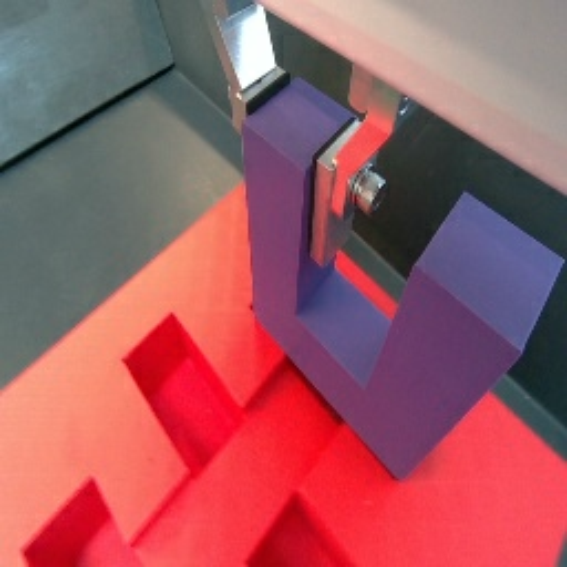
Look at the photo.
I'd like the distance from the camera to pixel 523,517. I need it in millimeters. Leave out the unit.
156
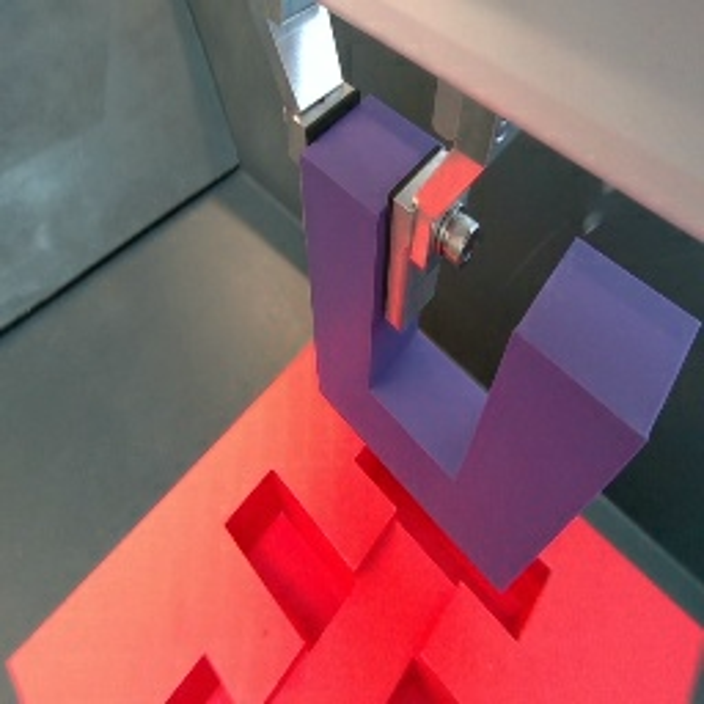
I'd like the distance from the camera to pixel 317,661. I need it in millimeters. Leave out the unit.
201
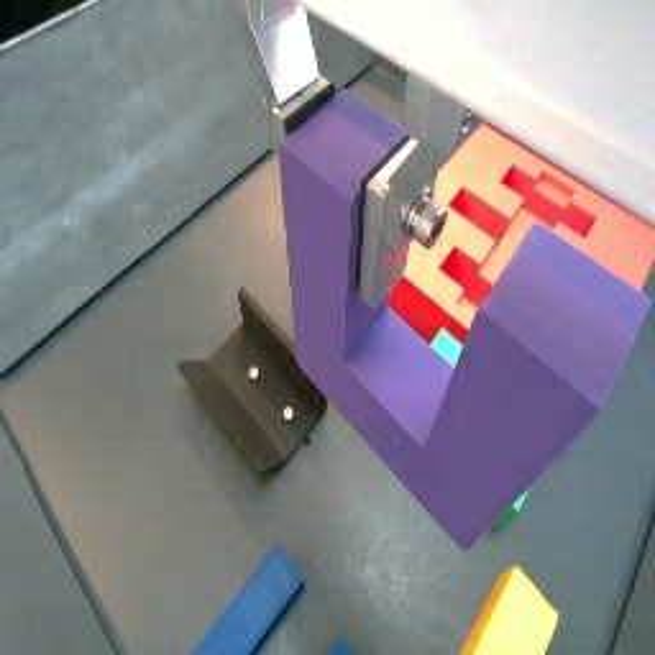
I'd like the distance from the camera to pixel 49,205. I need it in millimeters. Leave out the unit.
437
